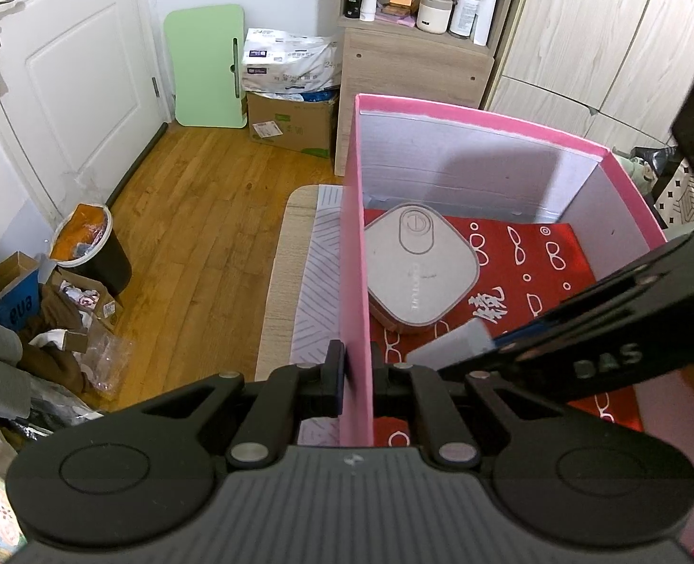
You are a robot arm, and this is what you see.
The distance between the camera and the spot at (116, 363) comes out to 86.4 centimetres.
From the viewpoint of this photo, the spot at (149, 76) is 117.3 centimetres away.
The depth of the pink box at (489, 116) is 20.3 centimetres.
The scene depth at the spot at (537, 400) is 7.4 centimetres.
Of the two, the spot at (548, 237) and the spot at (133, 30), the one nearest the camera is the spot at (548, 237).
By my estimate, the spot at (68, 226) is 73.2 centimetres from the camera.
